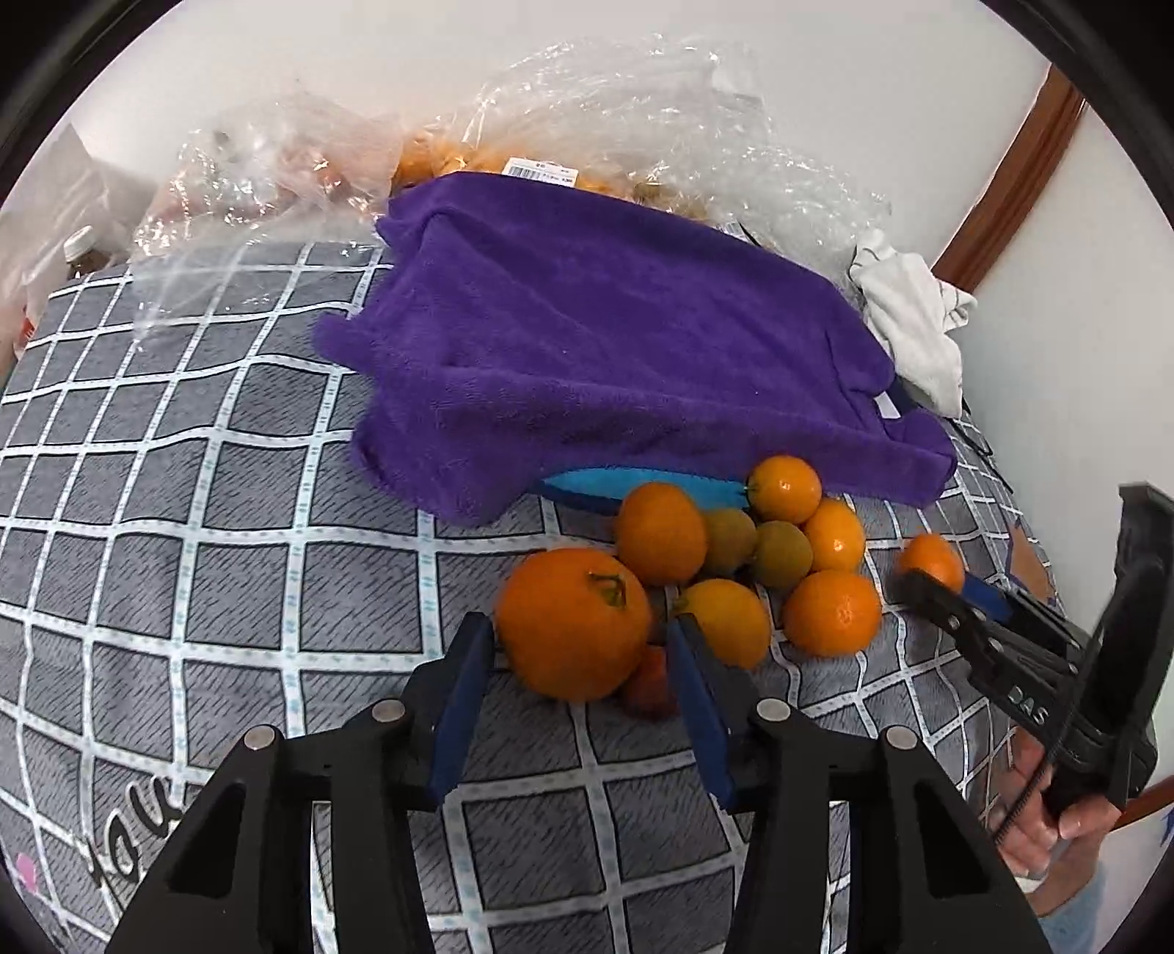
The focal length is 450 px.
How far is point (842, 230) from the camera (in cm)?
36.8
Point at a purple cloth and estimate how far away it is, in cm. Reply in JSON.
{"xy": [544, 329], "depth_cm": 19.9}
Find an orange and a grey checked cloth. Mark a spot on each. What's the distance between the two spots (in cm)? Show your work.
Orange: pixel (572, 617), depth ≈ 10.7 cm
Grey checked cloth: pixel (202, 568), depth ≈ 10.5 cm
Offset in the image plane ≈ 11.9 cm
Depth offset = 10.7 - 10.5 = 0.2 cm
Distance = √(offset in the image plane² + depth offset²) = √(11.9² + 0.2²) = 11.9 cm
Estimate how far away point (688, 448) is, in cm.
16.7
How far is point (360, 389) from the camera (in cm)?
15.9
